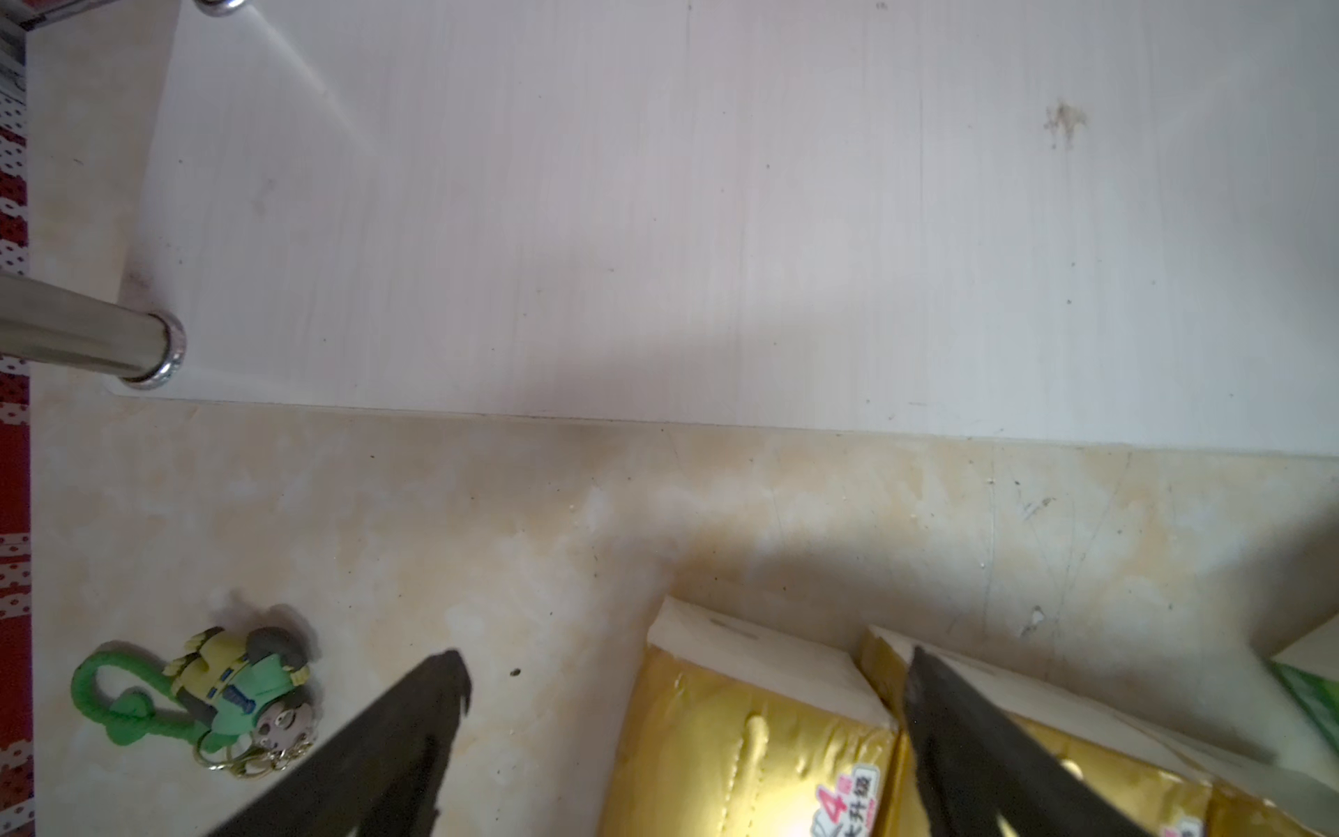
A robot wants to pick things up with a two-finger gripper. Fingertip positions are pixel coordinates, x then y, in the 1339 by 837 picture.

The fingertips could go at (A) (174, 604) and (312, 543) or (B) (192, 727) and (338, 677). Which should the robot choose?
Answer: B

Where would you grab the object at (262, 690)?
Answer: [[223, 613], [310, 760]]

